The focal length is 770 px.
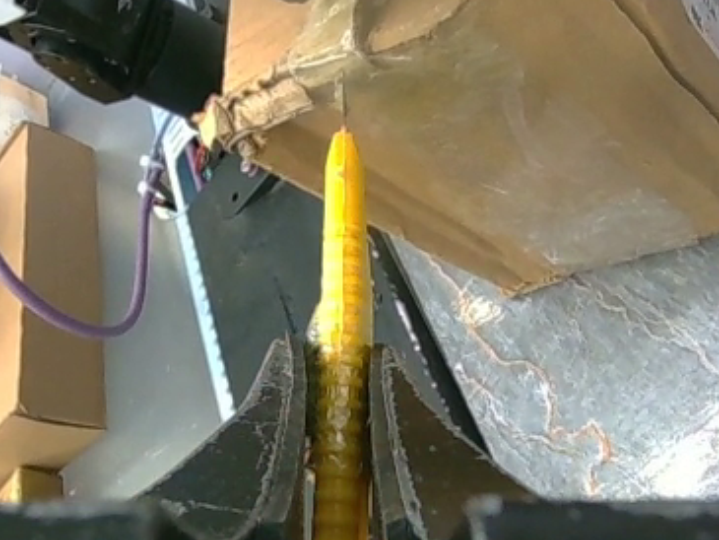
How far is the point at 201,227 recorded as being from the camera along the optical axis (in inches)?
18.55

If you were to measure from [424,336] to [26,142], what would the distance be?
404mm

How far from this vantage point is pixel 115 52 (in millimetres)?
398

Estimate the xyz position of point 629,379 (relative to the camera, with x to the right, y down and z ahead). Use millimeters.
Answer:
(88, 36, 252)

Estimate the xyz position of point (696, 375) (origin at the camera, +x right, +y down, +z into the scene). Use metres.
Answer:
(0.104, 0.032, 0.237)

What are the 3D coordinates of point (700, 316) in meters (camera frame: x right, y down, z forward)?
(0.107, 0.014, 0.241)

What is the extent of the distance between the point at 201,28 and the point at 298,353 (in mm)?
355

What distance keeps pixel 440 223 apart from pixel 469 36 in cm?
8.6

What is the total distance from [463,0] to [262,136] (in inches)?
2.56

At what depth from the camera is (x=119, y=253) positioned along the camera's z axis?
1.817 feet

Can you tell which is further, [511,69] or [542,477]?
[542,477]

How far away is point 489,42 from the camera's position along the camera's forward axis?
0.547 ft

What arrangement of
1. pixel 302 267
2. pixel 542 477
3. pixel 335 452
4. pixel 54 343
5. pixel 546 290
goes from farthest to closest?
pixel 54 343
pixel 302 267
pixel 546 290
pixel 542 477
pixel 335 452

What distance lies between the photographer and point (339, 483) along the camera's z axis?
113 mm

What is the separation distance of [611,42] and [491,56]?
2.6 centimetres

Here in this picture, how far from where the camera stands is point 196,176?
1.666ft

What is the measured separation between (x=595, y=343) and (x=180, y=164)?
349 mm

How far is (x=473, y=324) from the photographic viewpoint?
306mm

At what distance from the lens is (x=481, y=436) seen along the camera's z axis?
0.290 meters

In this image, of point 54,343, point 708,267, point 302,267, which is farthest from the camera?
point 54,343

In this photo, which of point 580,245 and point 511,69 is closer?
point 511,69

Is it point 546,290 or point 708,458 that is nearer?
point 708,458

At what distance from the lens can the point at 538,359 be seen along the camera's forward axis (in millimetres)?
280
